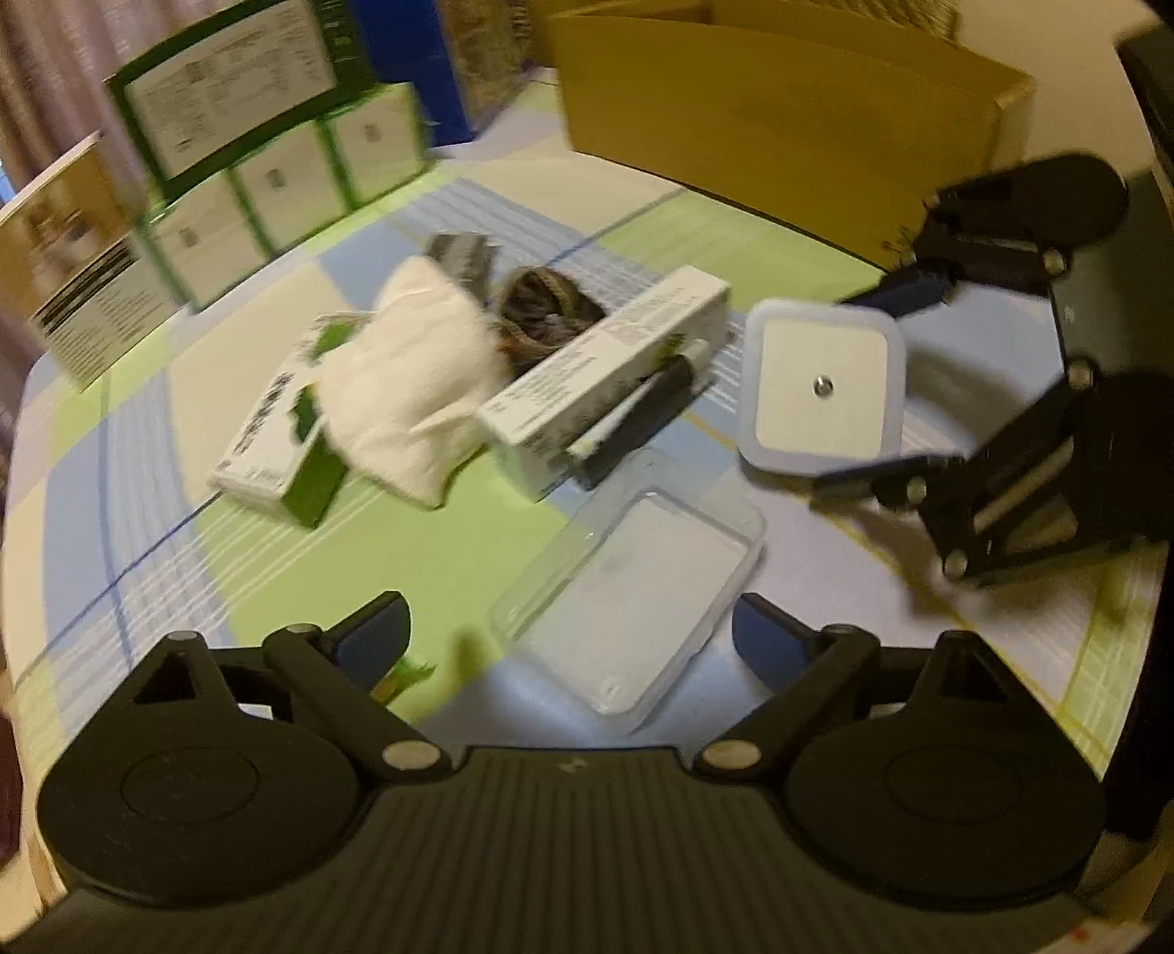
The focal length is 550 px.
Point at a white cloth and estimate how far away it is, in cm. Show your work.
Position in the image: (401, 392)
Endpoints: (352, 466), (482, 311)
Span in the image = √((482 - 352)² + (466 - 311)²) = 202 px
Actual span ≈ 8.4 cm
Distance = focal length × actual span / span in the image = 550 × 8.4 / 202 = 22.9 cm
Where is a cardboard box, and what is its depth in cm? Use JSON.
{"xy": [825, 120], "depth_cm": 23.9}
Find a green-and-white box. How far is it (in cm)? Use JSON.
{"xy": [376, 133], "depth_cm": 38.2}
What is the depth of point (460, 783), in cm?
5.6
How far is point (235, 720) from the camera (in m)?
0.059
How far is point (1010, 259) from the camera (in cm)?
12.4
